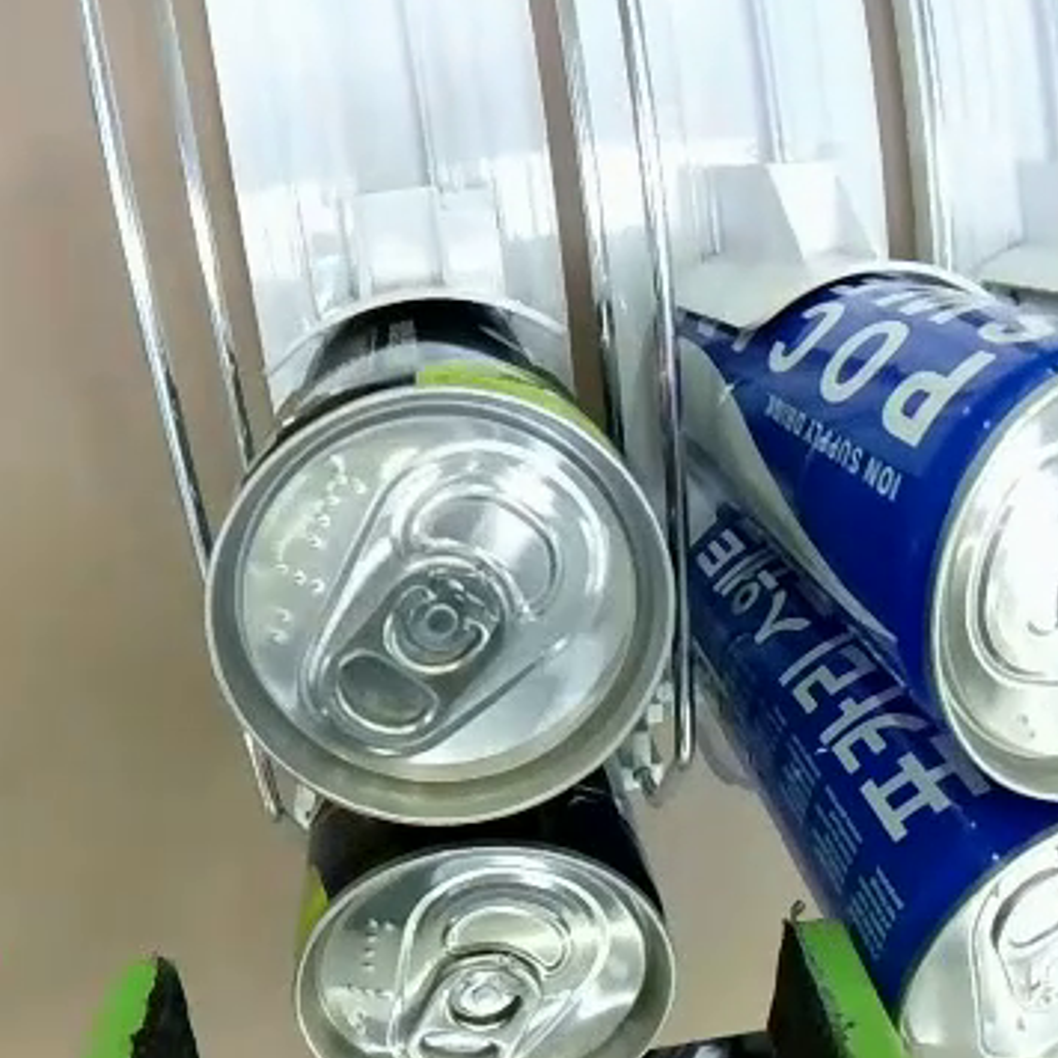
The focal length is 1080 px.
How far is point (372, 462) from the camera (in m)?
0.111
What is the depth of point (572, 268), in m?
0.213
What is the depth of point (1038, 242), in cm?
19.8
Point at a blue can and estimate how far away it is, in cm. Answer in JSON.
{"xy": [1026, 931], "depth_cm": 11.7}
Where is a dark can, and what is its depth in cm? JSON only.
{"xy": [482, 970], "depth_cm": 13.6}
